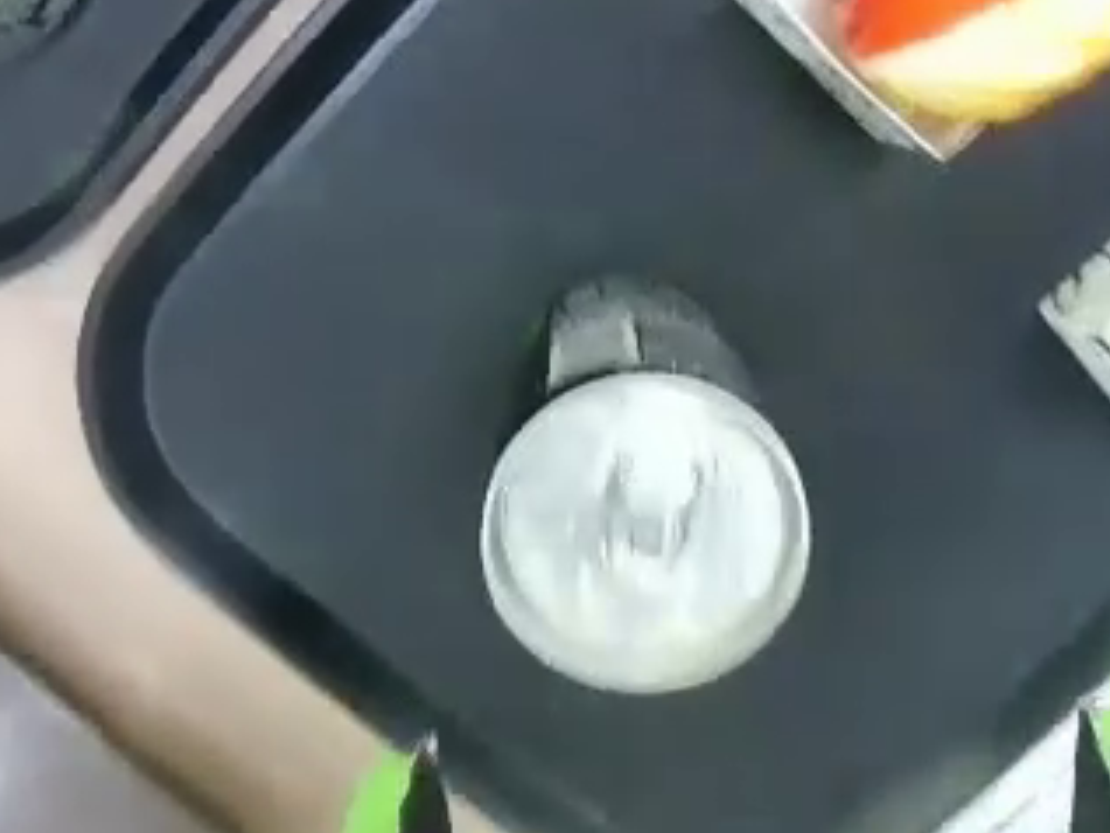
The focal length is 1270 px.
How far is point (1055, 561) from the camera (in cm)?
33.0
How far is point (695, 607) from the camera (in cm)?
20.1
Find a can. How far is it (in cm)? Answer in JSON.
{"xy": [642, 505], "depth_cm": 19.6}
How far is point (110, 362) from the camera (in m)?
0.296
